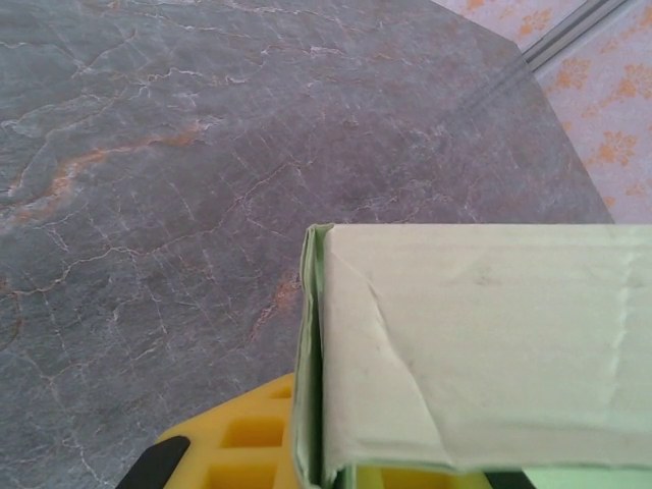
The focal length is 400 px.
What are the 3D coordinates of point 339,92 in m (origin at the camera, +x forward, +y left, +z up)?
(0.311, -0.015, 0.119)

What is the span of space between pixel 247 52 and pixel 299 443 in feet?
0.879

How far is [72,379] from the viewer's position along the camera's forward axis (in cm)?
14.5

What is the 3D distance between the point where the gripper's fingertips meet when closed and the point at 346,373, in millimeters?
43

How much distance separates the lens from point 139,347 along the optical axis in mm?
161

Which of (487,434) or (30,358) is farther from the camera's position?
(30,358)

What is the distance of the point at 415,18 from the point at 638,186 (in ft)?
1.371

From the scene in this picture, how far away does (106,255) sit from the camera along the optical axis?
168mm

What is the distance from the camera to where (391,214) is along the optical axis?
0.940 feet

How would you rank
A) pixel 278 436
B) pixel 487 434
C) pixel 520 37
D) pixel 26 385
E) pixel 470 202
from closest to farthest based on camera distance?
1. pixel 487 434
2. pixel 278 436
3. pixel 26 385
4. pixel 470 202
5. pixel 520 37

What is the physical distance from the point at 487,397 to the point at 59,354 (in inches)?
5.98

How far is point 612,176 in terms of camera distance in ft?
1.991

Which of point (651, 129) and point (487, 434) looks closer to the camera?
point (487, 434)

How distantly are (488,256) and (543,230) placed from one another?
0.011m

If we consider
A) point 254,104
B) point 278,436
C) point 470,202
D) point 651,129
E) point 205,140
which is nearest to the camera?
point 278,436

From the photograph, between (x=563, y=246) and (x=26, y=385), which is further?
(x=26, y=385)

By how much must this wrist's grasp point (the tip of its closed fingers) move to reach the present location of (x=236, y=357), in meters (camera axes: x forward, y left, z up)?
(0.089, 0.040, -0.016)

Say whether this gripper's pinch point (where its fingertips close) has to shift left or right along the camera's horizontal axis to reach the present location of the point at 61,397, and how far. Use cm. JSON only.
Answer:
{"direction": "left", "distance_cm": 9.3}

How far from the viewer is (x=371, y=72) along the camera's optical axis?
35.1 cm

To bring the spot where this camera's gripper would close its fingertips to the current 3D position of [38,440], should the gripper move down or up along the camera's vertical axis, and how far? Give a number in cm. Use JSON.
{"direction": "down", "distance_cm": 3.1}

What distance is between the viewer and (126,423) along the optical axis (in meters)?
0.149

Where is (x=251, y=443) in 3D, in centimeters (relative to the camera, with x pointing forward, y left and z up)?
(7.3, 1.3, -3.7)

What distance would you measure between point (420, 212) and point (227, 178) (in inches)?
6.10

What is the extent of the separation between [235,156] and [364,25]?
0.236 m

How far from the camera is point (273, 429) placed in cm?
7.2

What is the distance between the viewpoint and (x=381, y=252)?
6.4cm

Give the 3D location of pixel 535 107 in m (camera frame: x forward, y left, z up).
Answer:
(0.569, -0.307, 0.197)
